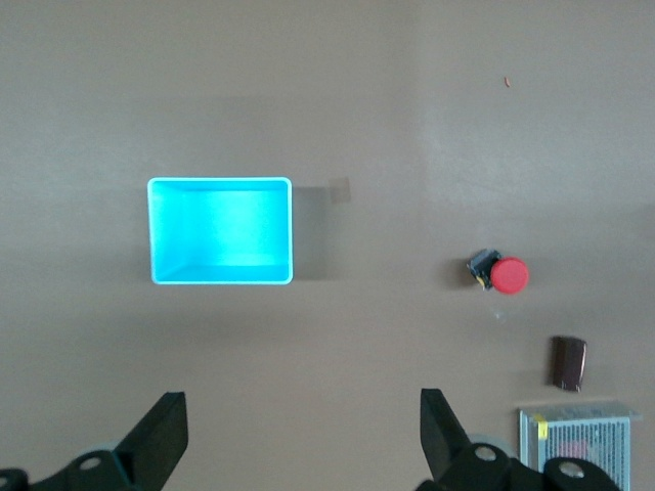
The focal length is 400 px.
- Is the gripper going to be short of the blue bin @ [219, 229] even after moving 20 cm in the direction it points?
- yes
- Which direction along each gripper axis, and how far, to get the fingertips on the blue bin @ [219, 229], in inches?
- It's 4.8 in left, 2.3 in up and 12.4 in forward in the gripper's frame.
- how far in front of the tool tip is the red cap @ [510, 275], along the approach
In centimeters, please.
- About 24.5 cm.
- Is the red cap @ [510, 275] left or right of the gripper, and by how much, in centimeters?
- Close to 19.5 cm right.
